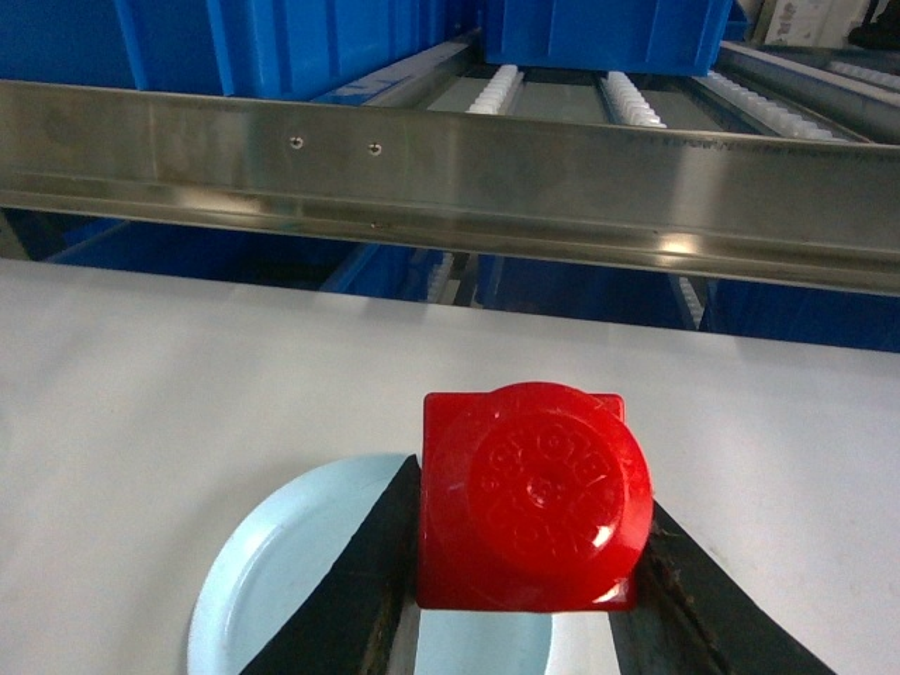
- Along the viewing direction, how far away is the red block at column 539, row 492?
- 6.9cm.
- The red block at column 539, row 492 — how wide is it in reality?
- 3.0cm.
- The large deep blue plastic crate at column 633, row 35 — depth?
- 76.9cm.
